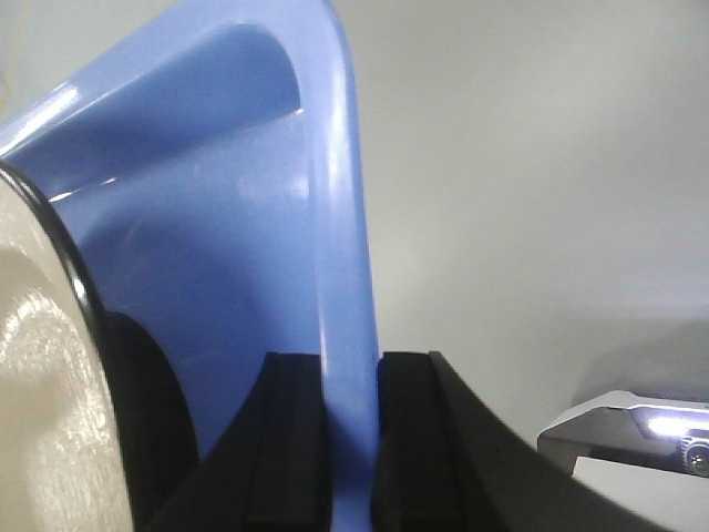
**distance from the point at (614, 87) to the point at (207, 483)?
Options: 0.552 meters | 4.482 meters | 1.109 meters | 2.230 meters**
1.109 meters

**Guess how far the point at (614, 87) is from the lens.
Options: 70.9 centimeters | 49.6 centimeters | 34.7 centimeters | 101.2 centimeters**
101.2 centimeters

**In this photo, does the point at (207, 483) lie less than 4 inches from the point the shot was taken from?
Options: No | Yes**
Yes

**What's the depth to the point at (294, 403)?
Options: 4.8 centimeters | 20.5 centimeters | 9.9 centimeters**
9.9 centimeters

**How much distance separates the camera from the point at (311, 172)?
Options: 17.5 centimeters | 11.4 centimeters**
11.4 centimeters

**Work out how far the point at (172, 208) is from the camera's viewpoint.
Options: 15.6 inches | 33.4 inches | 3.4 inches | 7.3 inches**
7.3 inches

